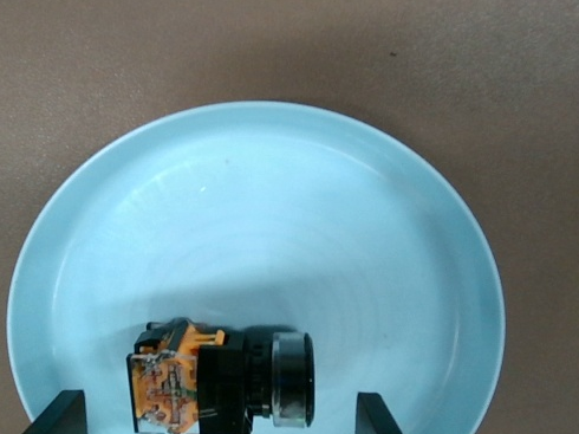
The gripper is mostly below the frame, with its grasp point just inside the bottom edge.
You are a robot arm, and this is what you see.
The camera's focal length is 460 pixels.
The distance from the fingertips to the orange switch at (220,377) is 15mm.
